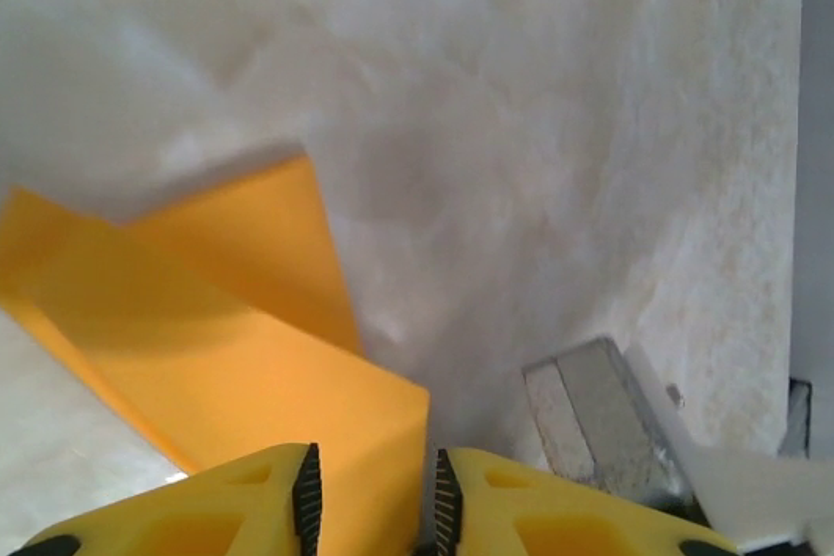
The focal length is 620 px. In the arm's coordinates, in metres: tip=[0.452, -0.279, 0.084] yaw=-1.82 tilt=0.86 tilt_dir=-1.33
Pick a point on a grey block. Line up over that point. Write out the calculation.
Grey block: at (589, 418)
Where the gripper would land: (189, 389)
Gap right in the picture ≈ 0.057 m
Gap up in the picture ≈ -0.004 m
Picture right, in the arm's axes = (cos(yaw), sin(yaw)) = (cos(-1.82), sin(-1.82)) = (-0.247, -0.969)
Picture up, in the arm's axes = (-sin(yaw), cos(yaw)) = (0.969, -0.247)
Move = gap right × picture right + gap up × picture up = 0.057 × (-0.247, -0.969) + (-0.004) × (0.969, -0.247) = (-0.018, -0.054) m
Goal = tip + move = (0.452, -0.279) + (-0.018, -0.054) = (0.434, -0.333) m
Length of the move = √((-0.018)² + (-0.054)²) = 0.057 m
Lined up to begin with (within 0.02 m)? 0.057 ≥ 0.02, so no
